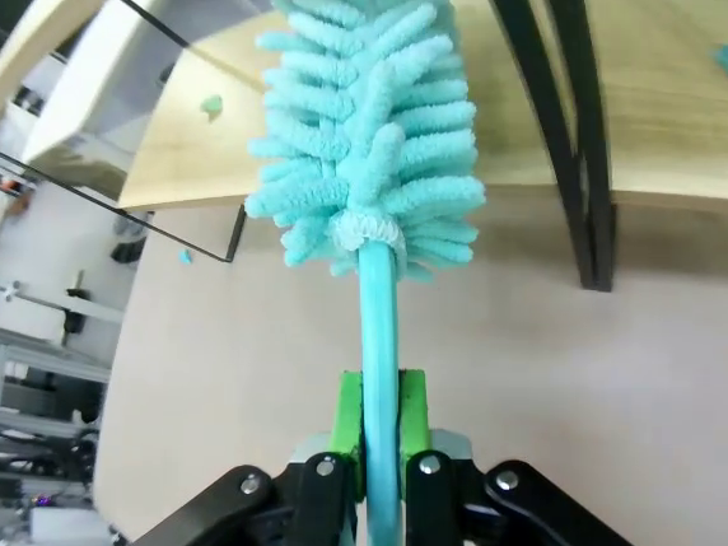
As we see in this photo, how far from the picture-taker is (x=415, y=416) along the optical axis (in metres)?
0.118

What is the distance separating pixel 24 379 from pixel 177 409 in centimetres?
221.5

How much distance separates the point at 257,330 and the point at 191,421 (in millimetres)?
143

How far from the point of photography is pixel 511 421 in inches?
12.80

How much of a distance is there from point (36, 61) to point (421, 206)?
195 millimetres

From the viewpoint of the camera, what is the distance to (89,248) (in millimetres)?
2487

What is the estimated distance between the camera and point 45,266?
2827 mm

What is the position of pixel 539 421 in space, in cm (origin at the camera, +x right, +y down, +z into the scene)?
(13.1, 11.1, 31.4)

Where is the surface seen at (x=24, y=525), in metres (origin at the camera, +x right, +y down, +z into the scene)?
(-1.486, 1.077, 1.378)

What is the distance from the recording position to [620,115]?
0.632 ft

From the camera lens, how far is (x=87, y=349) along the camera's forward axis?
7.179 feet

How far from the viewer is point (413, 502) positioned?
90mm

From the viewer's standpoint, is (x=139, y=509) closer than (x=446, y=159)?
No

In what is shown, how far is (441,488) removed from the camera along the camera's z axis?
92 mm

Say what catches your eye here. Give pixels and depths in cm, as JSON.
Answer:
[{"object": "teal handle", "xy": [379, 322], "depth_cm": 12.0}]

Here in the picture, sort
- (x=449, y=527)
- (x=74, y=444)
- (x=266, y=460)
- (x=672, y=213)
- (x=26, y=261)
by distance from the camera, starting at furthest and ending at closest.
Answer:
1. (x=26, y=261)
2. (x=74, y=444)
3. (x=266, y=460)
4. (x=672, y=213)
5. (x=449, y=527)

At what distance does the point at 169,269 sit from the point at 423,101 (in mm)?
545

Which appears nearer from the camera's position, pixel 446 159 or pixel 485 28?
pixel 446 159
